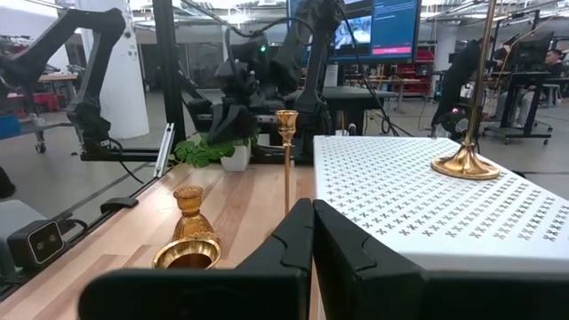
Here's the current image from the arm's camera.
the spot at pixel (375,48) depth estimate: 100 centimeters
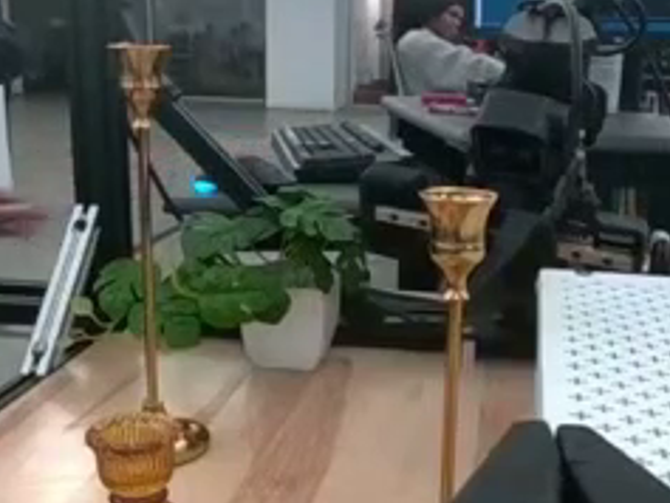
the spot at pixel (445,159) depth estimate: 61 centimeters
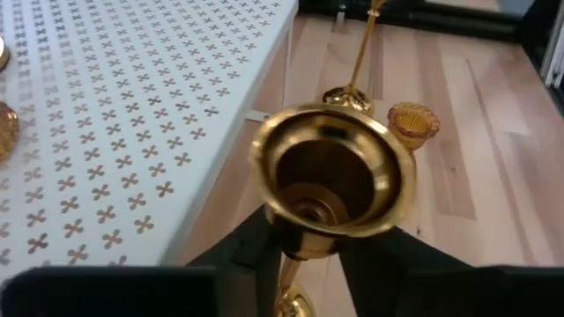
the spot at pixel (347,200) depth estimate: 9 centimeters
